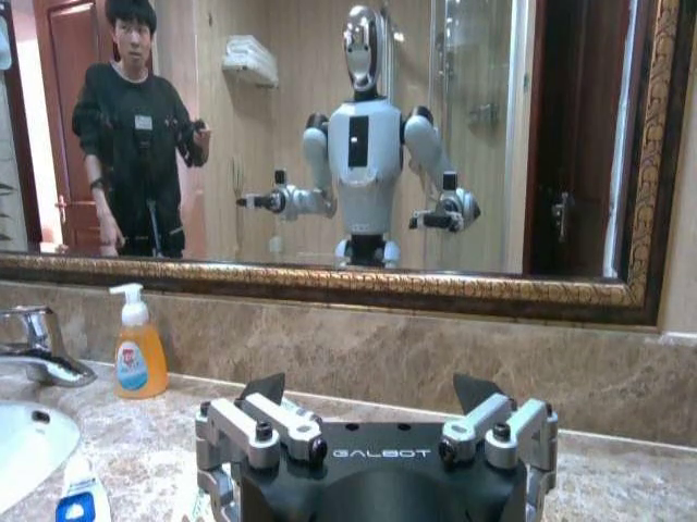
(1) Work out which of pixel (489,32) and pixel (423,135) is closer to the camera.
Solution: pixel (423,135)
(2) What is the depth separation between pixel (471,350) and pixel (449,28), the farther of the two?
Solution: 1.82 metres
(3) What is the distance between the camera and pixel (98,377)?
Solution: 0.73 metres
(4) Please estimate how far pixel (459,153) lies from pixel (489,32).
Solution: 0.60 metres
